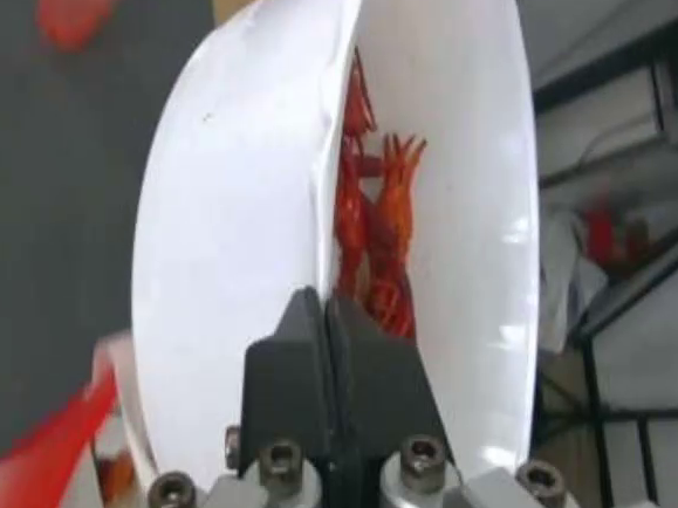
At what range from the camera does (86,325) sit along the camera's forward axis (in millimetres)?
549

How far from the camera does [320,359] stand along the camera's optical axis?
0.122 m

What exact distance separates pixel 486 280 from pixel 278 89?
0.155 meters

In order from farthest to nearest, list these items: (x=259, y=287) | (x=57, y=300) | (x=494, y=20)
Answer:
(x=57, y=300) > (x=494, y=20) > (x=259, y=287)

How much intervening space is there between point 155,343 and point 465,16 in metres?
0.162

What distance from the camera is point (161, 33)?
2.132ft

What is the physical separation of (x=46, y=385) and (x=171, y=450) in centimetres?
40.2

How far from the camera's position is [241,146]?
16.9 cm

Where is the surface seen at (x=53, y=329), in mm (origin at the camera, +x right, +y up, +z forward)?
(-281, -56, 526)

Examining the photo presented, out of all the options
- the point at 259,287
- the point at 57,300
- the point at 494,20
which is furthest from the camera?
the point at 57,300

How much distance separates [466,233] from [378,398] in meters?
0.177

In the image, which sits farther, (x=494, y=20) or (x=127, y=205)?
(x=127, y=205)

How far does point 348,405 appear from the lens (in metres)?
0.112

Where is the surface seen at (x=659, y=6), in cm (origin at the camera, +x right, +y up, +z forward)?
(63.4, 37.0, 121.0)

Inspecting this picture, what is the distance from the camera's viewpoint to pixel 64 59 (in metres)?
0.568

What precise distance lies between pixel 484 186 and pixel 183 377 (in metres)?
0.163

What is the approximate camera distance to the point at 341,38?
15.0 centimetres

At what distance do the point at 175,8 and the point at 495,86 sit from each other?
512 millimetres

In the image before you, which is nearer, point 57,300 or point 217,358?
point 217,358

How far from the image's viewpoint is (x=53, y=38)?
0.562 meters

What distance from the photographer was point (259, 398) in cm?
11.1

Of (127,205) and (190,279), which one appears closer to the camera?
(190,279)

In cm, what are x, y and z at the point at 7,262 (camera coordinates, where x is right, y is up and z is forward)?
(-31.6, -0.6, 50.6)
